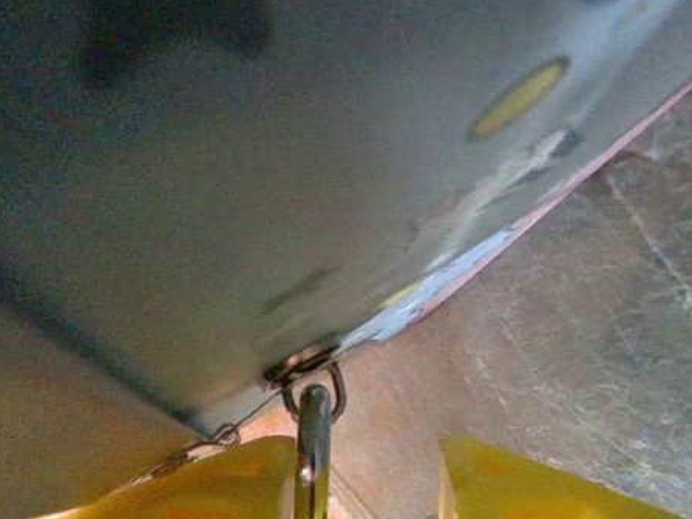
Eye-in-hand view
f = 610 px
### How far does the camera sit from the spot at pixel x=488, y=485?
0.074m

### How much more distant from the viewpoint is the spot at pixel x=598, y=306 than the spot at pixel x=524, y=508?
0.021m

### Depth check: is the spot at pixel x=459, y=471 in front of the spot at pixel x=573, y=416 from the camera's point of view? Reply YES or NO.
YES

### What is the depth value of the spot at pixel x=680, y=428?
0.089m

